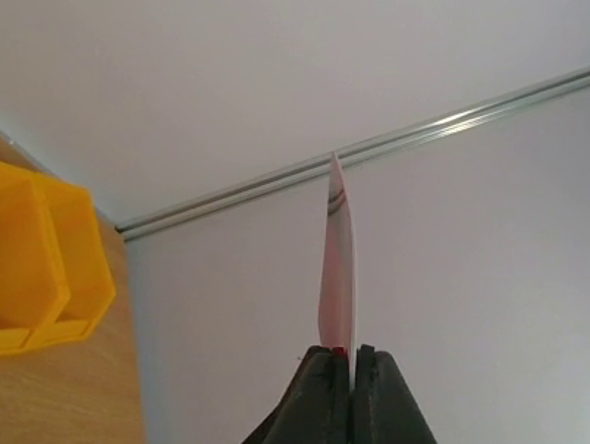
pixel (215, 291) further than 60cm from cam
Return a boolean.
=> True
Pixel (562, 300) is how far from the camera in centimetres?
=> 84.6cm.
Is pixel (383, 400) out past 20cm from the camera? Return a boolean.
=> False
